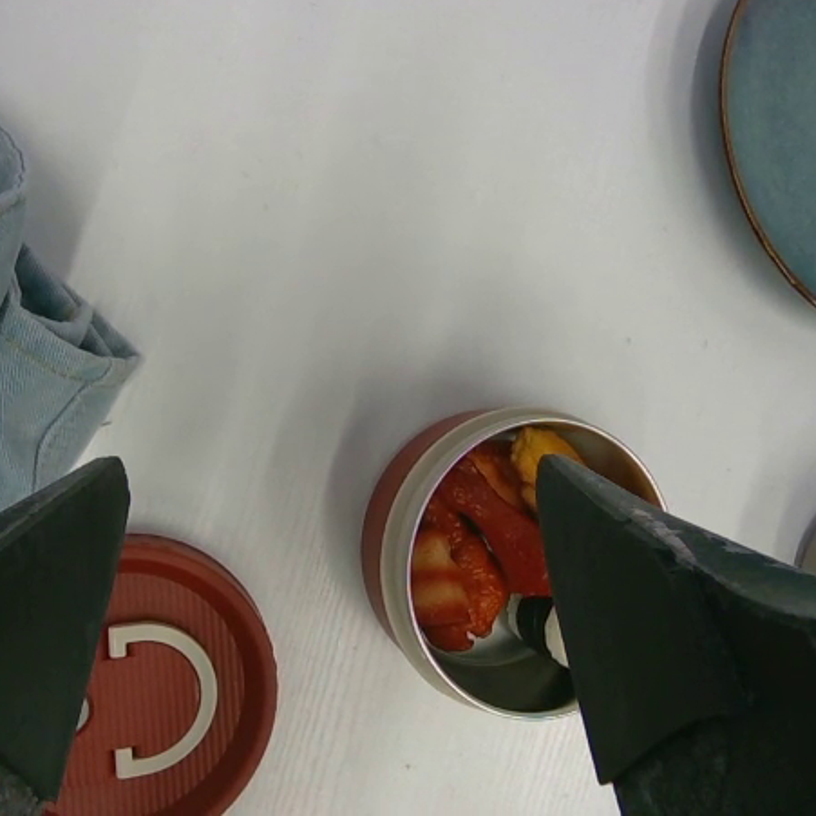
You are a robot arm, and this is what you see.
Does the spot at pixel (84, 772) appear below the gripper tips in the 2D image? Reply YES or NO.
YES
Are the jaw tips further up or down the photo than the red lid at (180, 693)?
up
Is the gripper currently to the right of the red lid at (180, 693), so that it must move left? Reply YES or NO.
YES
